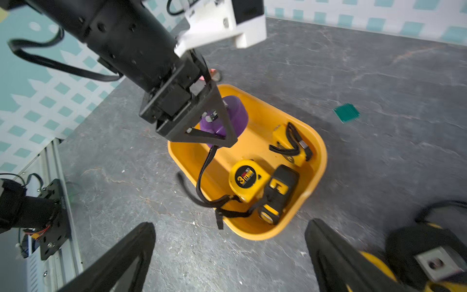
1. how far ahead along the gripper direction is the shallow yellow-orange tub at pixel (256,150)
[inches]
Close to 8.1 inches.
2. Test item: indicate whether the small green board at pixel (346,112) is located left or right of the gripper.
Right, as far as I can tell.
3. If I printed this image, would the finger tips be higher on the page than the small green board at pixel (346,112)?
No.
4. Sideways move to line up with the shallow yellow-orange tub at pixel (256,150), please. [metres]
About 0.049 metres right, I think.
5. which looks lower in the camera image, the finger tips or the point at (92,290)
The point at (92,290) is lower in the camera image.
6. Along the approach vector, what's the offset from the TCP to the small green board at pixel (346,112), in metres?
Something like 0.212 metres.
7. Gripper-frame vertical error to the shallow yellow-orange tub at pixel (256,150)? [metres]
Shift 0.064 metres down.
